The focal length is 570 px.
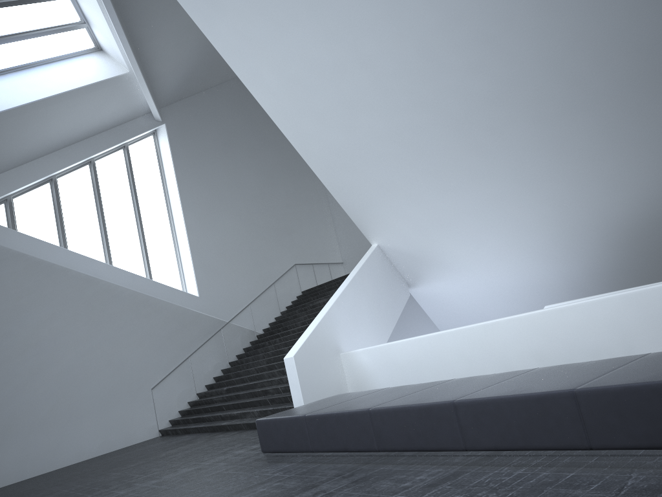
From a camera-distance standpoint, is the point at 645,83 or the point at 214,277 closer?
the point at 645,83

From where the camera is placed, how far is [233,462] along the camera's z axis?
8219 mm

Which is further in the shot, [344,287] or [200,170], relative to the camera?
[200,170]

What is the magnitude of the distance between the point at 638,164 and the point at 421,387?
18.2ft

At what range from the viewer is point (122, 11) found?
13.7 metres

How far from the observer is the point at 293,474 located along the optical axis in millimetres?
6399

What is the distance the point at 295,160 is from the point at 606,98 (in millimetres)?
16994

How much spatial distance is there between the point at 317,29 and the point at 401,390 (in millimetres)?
6315

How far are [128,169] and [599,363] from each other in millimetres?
15761

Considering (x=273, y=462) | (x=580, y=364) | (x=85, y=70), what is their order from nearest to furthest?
(x=580, y=364) < (x=273, y=462) < (x=85, y=70)

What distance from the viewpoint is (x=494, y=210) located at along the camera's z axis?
12.1m

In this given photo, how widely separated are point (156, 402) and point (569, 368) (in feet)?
42.0

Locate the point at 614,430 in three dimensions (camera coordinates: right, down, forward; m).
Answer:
(1.98, 1.26, 4.00)

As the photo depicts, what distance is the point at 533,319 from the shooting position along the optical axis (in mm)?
8608

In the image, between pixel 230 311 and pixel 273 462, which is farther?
pixel 230 311

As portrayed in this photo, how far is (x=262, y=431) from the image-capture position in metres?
7.50

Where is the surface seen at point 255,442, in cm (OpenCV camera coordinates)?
(-127, 328, 968)

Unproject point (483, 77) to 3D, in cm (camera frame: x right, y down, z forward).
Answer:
(244, -273, 917)

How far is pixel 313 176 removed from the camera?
82.9 ft

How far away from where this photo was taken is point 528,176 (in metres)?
10.7

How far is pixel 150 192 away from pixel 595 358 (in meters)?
14.5

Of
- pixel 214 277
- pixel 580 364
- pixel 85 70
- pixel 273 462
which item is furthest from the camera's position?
pixel 214 277

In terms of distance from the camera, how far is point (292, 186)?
23732 mm
